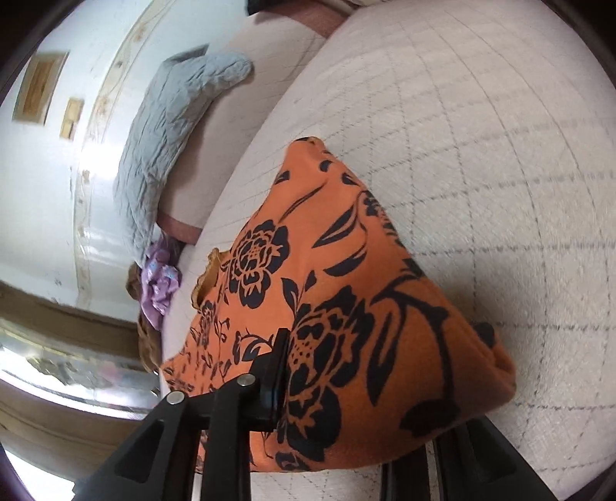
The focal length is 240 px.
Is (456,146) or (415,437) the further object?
(456,146)

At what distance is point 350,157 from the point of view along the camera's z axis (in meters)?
0.188

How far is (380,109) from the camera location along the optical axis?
0.171m

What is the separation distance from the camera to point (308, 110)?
28.0cm

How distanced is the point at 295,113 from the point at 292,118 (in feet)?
0.047

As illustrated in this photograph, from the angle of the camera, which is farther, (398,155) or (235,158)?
(235,158)

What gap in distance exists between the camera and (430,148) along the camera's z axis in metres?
0.126

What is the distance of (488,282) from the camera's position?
0.087 m

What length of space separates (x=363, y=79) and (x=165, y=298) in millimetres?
785

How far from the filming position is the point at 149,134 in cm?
39.8

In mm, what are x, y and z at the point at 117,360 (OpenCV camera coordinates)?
(-1086, 499, 916)

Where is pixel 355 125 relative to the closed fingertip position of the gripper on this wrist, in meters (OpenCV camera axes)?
(0.040, -0.177, 0.065)

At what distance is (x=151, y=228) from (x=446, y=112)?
2.323 ft

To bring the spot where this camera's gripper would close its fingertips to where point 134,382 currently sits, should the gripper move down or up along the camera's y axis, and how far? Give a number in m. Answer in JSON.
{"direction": "down", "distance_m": 0.570}

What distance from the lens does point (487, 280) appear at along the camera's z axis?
87 millimetres

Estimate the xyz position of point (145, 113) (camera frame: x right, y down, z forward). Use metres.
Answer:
(-0.462, -0.436, 0.423)

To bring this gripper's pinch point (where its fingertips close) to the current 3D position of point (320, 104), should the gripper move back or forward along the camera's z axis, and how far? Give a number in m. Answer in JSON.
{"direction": "forward", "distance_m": 0.127}

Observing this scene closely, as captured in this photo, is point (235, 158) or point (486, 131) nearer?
point (486, 131)

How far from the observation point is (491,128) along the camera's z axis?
9.0 centimetres

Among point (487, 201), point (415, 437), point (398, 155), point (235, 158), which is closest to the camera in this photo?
point (415, 437)

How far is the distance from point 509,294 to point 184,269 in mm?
757

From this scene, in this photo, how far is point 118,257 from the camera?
91.1 cm

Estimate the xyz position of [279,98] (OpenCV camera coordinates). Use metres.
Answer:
(-0.078, -0.410, 0.449)

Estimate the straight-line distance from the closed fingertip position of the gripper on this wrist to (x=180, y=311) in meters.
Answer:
0.580

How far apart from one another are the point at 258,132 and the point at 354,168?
0.397 metres

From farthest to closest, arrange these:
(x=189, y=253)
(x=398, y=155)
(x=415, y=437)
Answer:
(x=189, y=253) > (x=398, y=155) > (x=415, y=437)

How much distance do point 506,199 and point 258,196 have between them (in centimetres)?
30.7
